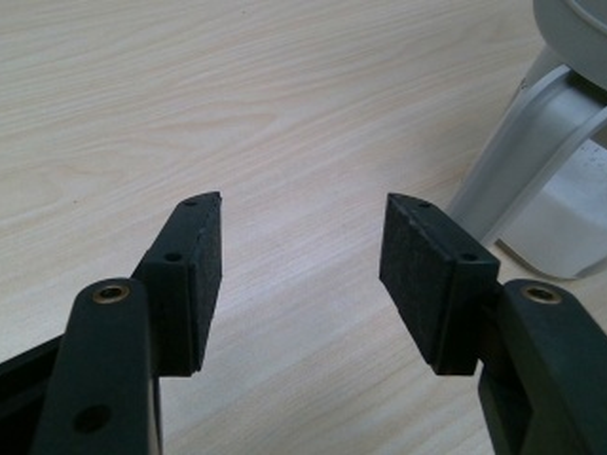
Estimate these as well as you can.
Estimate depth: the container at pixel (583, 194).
16.7 cm

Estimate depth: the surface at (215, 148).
22.5 cm

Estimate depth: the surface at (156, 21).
30.1 cm

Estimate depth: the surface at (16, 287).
16.2 cm

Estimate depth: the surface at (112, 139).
22.0 cm

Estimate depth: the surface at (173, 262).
7.6 cm

